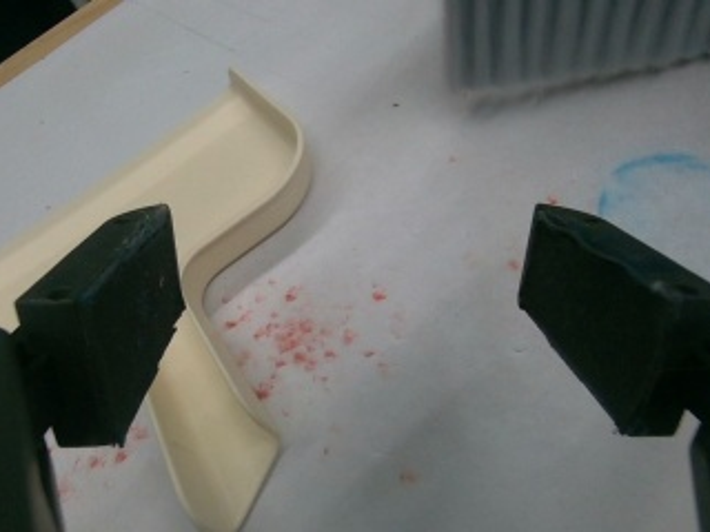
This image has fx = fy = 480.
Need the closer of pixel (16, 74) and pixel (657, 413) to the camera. pixel (657, 413)
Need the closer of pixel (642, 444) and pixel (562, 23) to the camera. pixel (642, 444)
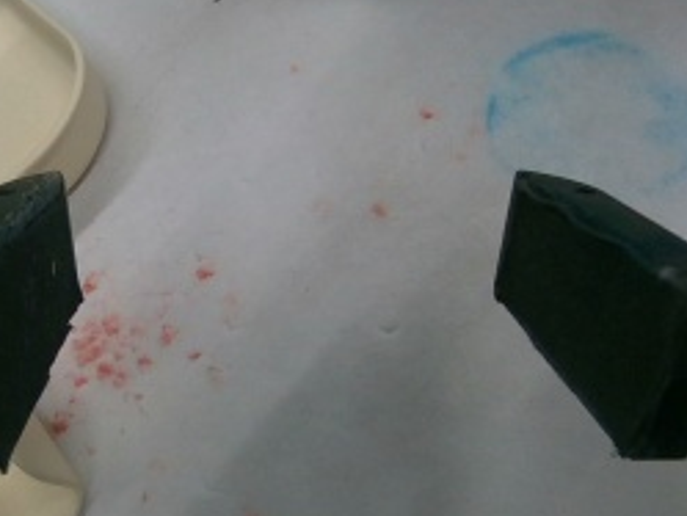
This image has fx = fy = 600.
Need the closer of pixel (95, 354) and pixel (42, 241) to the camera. pixel (42, 241)
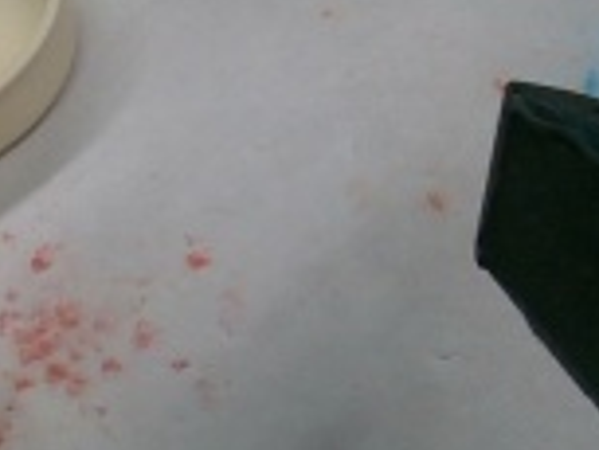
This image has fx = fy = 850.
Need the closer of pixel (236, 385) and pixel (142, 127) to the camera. pixel (236, 385)
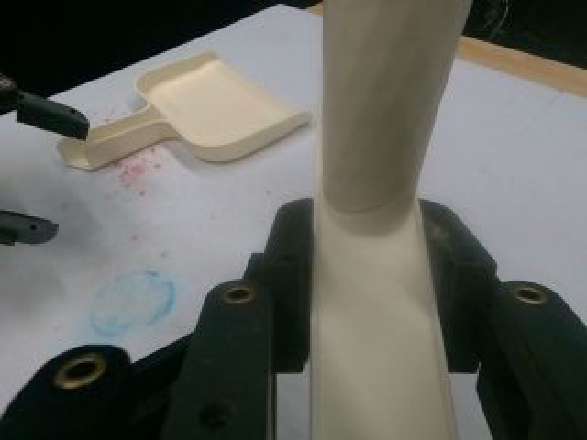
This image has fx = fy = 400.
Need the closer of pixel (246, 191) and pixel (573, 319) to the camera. pixel (573, 319)
